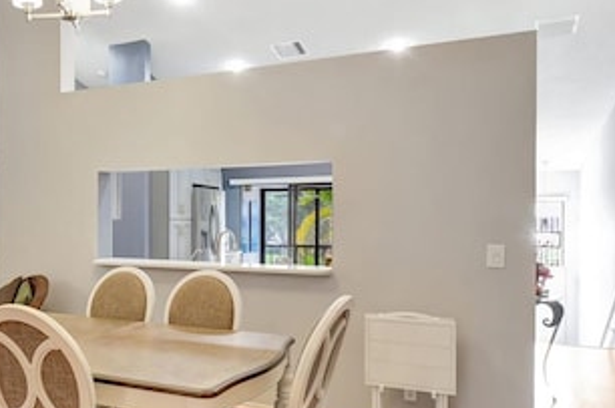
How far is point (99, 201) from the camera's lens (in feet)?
13.9

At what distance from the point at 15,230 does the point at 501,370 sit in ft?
11.7

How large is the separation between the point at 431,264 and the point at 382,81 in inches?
43.7

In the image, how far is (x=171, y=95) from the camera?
4.07 m

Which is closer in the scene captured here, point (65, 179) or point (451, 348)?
point (451, 348)

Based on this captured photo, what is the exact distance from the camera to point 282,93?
12.7 feet

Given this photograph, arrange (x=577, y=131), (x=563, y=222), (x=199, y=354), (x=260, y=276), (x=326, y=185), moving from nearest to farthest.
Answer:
(x=199, y=354)
(x=260, y=276)
(x=326, y=185)
(x=577, y=131)
(x=563, y=222)

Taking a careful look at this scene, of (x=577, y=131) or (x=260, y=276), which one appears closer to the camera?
(x=260, y=276)

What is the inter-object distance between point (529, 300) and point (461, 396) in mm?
652

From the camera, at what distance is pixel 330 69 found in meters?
3.80

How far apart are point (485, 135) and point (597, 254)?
657 centimetres

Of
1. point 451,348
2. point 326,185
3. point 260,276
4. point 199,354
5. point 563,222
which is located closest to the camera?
point 199,354

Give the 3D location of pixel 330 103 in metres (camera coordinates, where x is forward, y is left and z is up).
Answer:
(3.79, -0.11, 0.61)

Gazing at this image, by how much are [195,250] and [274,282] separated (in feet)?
11.4

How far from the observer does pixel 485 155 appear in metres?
3.53

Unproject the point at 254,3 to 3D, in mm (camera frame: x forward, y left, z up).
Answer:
(5329, 507, 1759)

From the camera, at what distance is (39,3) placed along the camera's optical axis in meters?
2.70

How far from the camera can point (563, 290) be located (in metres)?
11.5

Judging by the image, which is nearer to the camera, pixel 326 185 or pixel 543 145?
pixel 326 185

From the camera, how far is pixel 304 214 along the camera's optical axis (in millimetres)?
6694

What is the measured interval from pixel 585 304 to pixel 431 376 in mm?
7485

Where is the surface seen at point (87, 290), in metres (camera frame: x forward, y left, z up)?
(4.18, 1.66, -0.65)

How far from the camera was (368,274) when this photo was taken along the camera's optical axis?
12.1ft
